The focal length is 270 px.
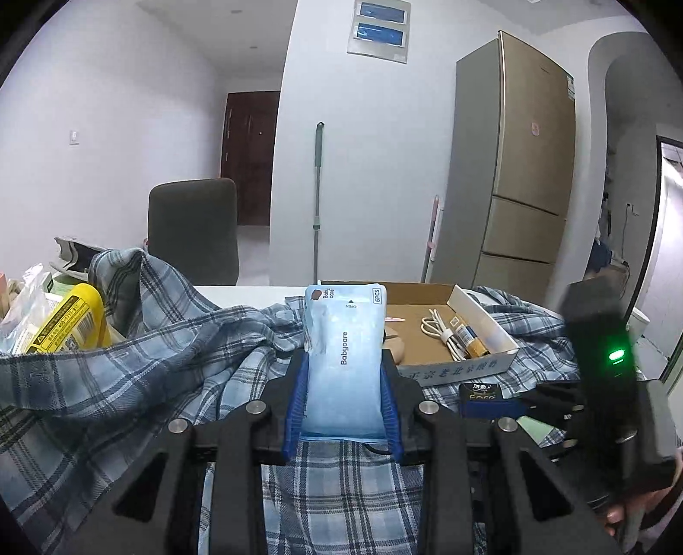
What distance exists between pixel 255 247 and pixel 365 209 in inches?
83.05

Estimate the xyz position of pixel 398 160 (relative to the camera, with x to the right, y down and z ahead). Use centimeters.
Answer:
(30.2, -62.8, 130.8)

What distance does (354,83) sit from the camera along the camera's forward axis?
1125mm

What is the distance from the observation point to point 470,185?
1.107 meters

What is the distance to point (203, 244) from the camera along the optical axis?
3.040 feet

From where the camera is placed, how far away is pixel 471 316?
38.5cm

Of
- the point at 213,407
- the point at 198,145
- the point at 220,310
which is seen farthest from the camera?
the point at 198,145

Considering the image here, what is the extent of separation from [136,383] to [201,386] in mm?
88

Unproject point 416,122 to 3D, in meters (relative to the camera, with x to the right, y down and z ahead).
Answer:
(0.403, -0.845, 1.228)

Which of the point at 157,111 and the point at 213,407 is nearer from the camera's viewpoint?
the point at 213,407

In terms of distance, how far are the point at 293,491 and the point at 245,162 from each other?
4128 millimetres

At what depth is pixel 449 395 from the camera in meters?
0.256

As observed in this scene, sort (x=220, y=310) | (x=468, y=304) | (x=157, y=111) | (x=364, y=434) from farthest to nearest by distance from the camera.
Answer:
(x=157, y=111), (x=468, y=304), (x=220, y=310), (x=364, y=434)

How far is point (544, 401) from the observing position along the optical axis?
13.1 cm

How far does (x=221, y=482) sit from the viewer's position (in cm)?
4.3

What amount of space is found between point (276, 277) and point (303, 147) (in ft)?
2.438

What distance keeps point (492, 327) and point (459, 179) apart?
3.738 feet

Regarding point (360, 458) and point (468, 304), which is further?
point (468, 304)

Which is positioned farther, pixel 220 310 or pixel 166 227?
pixel 166 227

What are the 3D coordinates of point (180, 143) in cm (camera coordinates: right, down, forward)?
(-173.0, -146.4, 221.1)

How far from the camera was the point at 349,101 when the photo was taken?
3.824 feet

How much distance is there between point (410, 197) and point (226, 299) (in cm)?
123.2

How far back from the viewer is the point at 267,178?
364.8cm
